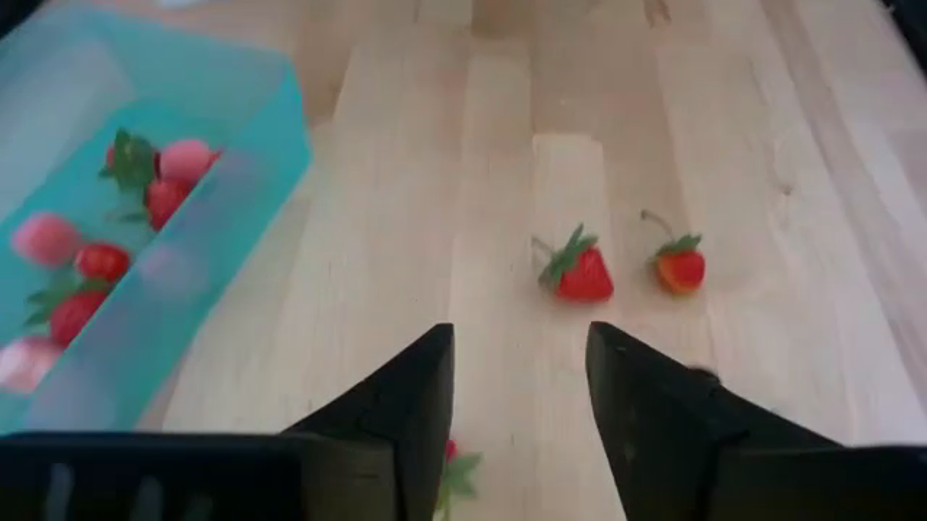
Suppose a tracker confused the two and placed the teal tupperware at the red strawberry located at (574, 275)'s location. In the image, is its error toward the left or right? -> right
If a tape measure were stretched from the red strawberry located at (574, 275) to the teal tupperware, which way would it unroll in the image, right or left? -> left
Suppose a haze effect is added that grows stronger toward the bottom of the picture; which of the red strawberry located at (574, 275) or the teal tupperware looks hazier? -> the red strawberry
